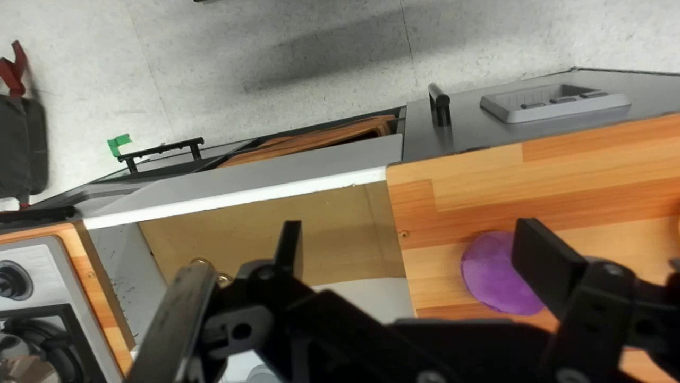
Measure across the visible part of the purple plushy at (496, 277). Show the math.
Real size ~ 6.7 cm
Endpoints: (479, 236), (512, 313)
Size in pixels = sqrt((512 - 479)**2 + (313 - 236)**2) = 84 px
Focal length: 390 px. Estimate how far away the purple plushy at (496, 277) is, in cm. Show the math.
Depth = focal length * real size / size in pixels = 390 * 6.7 / 84 = 31.1 cm
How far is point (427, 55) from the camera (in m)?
0.861
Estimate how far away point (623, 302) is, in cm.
9.5
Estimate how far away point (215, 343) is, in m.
0.109
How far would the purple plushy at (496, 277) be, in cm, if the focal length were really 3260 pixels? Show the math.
Depth = focal length * real size / size in pixels = 3260 * 6.7 / 84 = 260.0 cm
